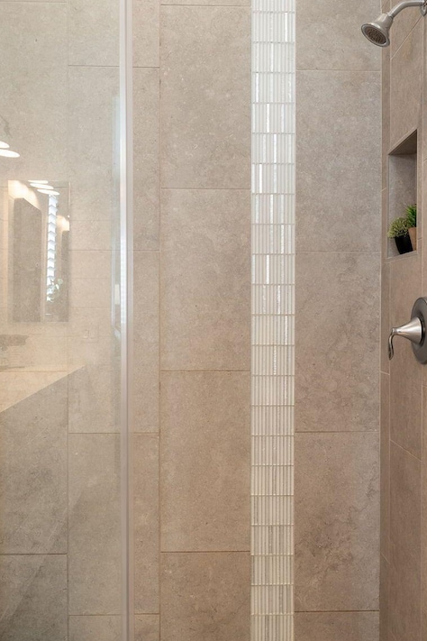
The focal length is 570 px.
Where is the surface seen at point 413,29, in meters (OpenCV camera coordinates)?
(0.49, -0.72, 1.40)

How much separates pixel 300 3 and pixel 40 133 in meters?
1.39

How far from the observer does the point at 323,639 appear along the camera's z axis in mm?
1713

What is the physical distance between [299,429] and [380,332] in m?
0.38

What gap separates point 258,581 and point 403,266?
100cm

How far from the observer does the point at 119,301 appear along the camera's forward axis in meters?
0.90

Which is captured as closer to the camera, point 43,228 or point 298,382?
point 43,228

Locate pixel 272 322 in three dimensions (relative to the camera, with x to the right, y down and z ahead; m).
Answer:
(0.17, 0.00, 1.69)

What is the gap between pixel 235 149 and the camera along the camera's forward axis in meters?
1.67

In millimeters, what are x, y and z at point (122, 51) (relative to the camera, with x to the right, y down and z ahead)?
(-148, -433, 911)

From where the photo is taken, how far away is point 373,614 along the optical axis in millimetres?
1722

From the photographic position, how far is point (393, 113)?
1.58 m

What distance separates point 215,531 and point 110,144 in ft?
4.11

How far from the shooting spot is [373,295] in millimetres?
1703

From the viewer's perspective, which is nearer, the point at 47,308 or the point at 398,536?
the point at 47,308

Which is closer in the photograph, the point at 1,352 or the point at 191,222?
the point at 1,352

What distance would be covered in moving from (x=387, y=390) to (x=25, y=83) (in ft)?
4.49

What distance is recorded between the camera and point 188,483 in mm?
1695

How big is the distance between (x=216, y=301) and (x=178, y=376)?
9.8 inches

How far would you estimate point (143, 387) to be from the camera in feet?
5.52

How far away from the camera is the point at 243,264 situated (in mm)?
1686
